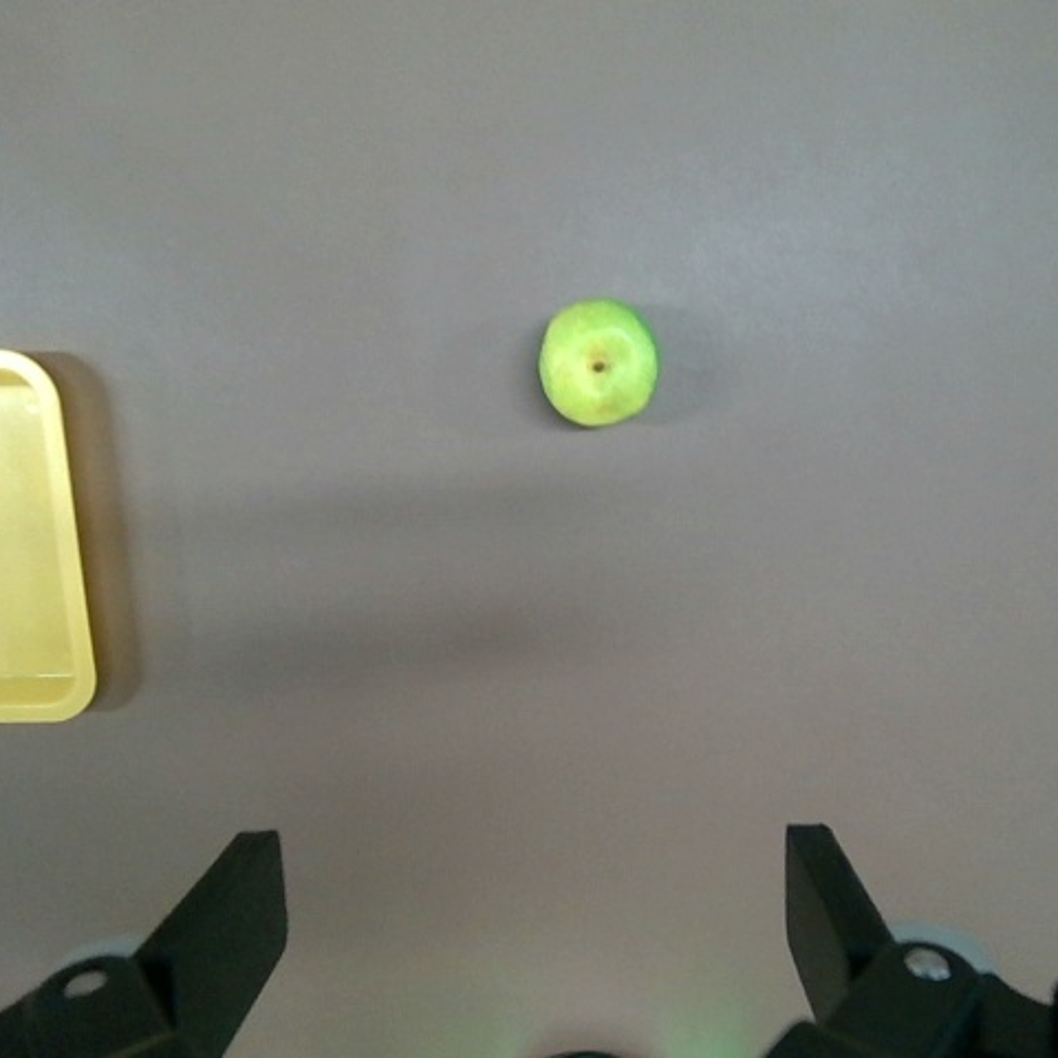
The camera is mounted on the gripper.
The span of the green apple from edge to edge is 7.3 centimeters.
